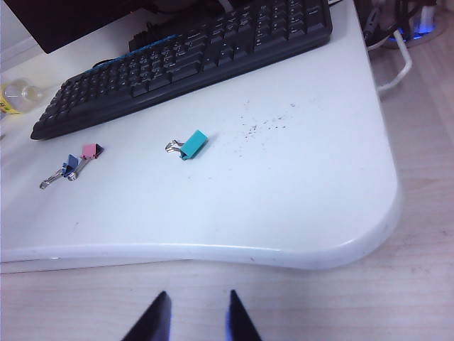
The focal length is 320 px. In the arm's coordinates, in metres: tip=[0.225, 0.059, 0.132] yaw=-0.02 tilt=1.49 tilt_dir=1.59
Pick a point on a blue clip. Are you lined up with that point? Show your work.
Blue clip: at (68, 167)
Going straight down, the gripper lands: below the image
Offset right in the image: about -0.216 m
Offset up in the image: about 0.234 m
Image right, in the arm's axes = (cos(yaw), sin(yaw)) = (cos(-0.02), sin(-0.02)) = (1.000, -0.020)
Image up, in the arm's axes = (-sin(yaw), cos(yaw)) = (0.020, 1.000)
Move = offset right * image right + offset up * image up = -0.216 * (1.000, -0.020) + 0.234 * (0.020, 1.000) = (-0.211, 0.238) m
New position = tip + move = (0.225, 0.059) + (-0.211, 0.238) = (0.014, 0.297) m
Distance to move = sqrt((-0.211)^2 + 0.238^2) = 0.318 m
Lined up (within 0.02 m)? 0.318 >= 0.02, so no
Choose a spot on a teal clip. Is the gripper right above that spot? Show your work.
Teal clip: at (188, 149)
Going straight down, the gripper lands: below the image
Offset right in the image: about -0.057 m
Offset up in the image: about 0.178 m
Image right, in the arm's axes = (cos(yaw), sin(yaw)) = (cos(-0.02), sin(-0.02)) = (1.000, -0.020)
Image up, in the arm's axes = (-sin(yaw), cos(yaw)) = (0.020, 1.000)
Move = offset right * image right + offset up * image up = -0.057 * (1.000, -0.020) + 0.178 * (0.020, 1.000) = (-0.053, 0.179) m
New position = tip + move = (0.225, 0.059) + (-0.053, 0.179) = (0.172, 0.238) m
Distance to move = sqrt((-0.053)^2 + 0.179^2) = 0.187 m
Lined up (within 0.02 m)? 0.187 >= 0.02, so no
